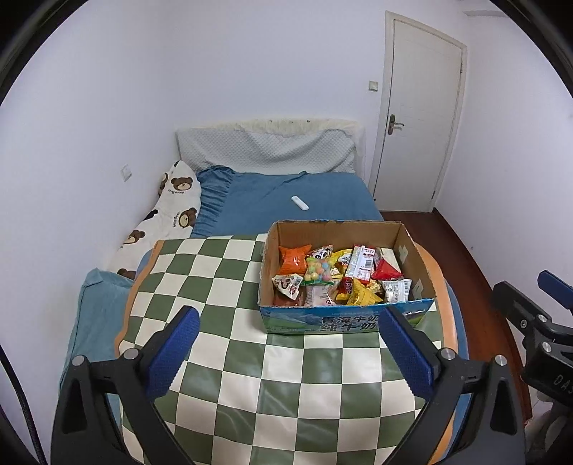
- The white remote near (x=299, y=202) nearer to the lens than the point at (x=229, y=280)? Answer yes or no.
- no
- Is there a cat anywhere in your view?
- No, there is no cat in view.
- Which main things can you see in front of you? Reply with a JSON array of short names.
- ["cardboard box", "snack packets", "checkered cloth", "bed", "pillow", "door", "robot grippers"]
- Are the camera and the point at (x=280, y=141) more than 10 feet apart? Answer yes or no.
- no
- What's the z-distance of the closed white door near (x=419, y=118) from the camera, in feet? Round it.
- 5 feet
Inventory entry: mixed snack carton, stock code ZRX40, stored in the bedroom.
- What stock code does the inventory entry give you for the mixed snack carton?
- The stock code is ZRX40.
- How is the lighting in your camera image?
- Bright and fairly even
